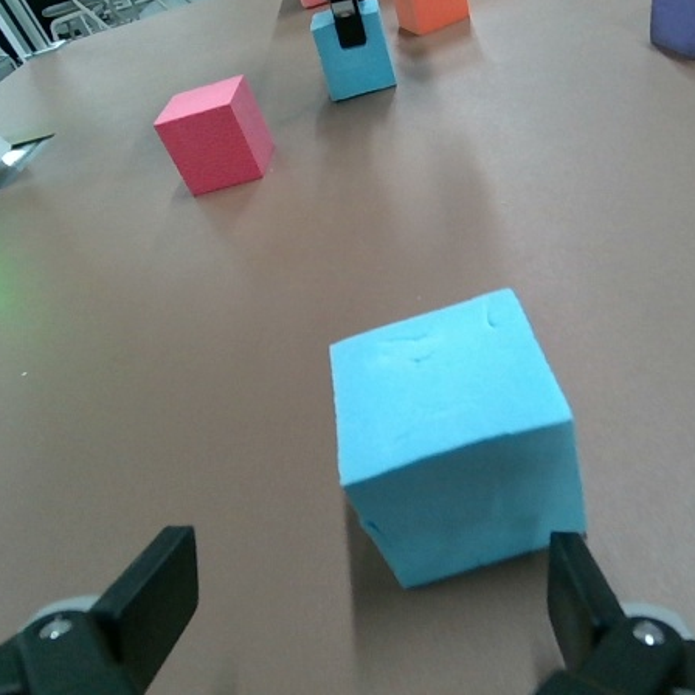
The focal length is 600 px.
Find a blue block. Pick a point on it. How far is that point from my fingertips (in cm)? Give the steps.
Where the fingertips would meet: at (378, 543), depth ~ 16.4 cm
Blue block: at (461, 463), depth ~ 16.0 cm
Ahead = object depth - fingertip depth = 16.0 - 16.4 = -0.4 cm
Right of the fingertips ~ 2.2 cm
Down from the fingertips ~ -2.3 cm
Distance = sqrt(ahead**2 + right**2 + down**2) = sqrt((-0.4)**2 + 2.2**2 + (-2.3)**2) = 3.2 cm
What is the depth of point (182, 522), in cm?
23.6
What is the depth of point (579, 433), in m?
0.220
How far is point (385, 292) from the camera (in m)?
0.314
